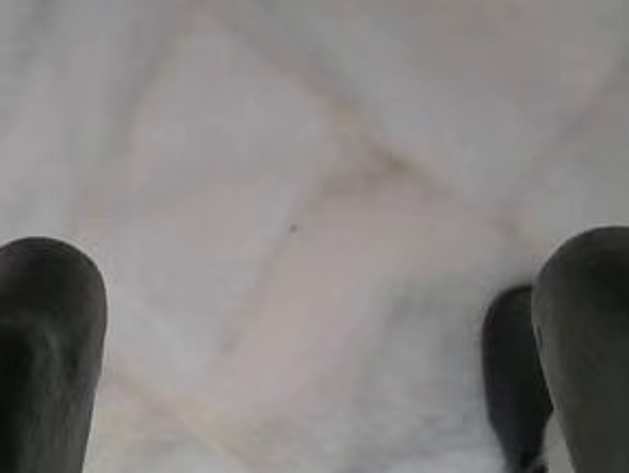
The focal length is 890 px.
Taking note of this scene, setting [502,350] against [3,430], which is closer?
[3,430]

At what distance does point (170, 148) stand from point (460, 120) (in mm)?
204

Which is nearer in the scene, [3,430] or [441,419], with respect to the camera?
[3,430]

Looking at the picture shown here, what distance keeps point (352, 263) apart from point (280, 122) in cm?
11.1

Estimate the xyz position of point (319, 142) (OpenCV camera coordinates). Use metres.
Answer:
(0.003, -0.066, 0.616)

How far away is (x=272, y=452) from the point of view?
0.627 m

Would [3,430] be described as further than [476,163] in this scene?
No

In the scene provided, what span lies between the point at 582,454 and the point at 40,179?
59.2 cm

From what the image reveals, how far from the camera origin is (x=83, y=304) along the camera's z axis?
3.61 inches

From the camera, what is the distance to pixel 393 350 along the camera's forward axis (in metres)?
0.615

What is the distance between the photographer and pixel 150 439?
25.11 inches

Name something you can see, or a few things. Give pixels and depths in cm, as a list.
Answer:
- pale marble floor (276,42): 61.6 cm

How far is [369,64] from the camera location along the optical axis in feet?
2.000

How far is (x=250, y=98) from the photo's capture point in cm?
62.0

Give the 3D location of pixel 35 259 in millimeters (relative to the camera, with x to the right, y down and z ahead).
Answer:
(-30, 2, 93)

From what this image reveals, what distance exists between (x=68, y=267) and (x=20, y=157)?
1.899 feet

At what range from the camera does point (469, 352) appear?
0.609 metres

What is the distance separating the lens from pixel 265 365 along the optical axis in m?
0.626
